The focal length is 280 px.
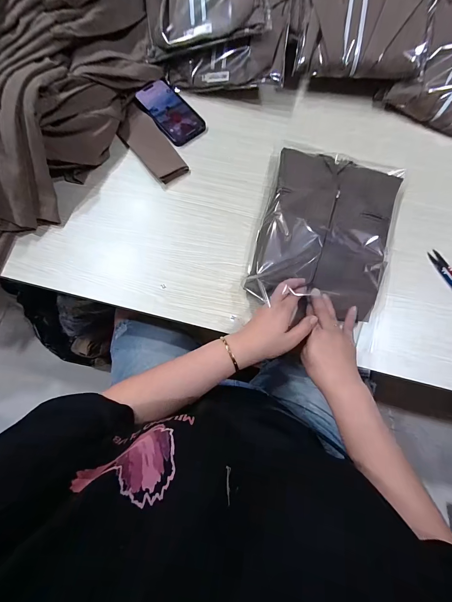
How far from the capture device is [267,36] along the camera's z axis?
548 millimetres

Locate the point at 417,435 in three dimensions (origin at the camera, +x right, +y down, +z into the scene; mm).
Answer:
(783, 549, 1159)

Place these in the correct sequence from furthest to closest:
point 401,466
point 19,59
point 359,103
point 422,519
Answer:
point 359,103, point 19,59, point 401,466, point 422,519

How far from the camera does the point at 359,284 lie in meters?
0.468

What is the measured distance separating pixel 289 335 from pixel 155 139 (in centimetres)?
47.2

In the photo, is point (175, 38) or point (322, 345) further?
point (175, 38)

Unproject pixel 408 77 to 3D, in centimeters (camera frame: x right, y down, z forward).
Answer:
(36.0, -44.3, 56.0)

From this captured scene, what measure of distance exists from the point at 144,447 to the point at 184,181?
0.495 metres

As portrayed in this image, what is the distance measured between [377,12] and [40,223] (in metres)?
0.748

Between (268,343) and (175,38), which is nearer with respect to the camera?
(268,343)

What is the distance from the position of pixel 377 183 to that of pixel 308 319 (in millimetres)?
297

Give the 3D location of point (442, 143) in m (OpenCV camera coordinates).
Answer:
(0.449, -0.326, 0.587)

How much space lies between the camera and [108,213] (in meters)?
0.555

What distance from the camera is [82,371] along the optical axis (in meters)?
1.223

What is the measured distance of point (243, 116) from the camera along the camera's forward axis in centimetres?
60.1

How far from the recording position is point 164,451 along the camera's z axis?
23.1 centimetres

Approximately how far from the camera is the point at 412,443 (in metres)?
1.155

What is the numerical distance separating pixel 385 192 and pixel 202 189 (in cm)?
34.2

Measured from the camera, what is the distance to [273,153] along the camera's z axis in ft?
1.914

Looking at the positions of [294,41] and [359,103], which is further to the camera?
[359,103]

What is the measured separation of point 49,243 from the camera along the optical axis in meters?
0.532

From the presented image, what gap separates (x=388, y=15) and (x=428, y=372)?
66.8cm

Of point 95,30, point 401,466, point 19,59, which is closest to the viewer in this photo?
point 401,466
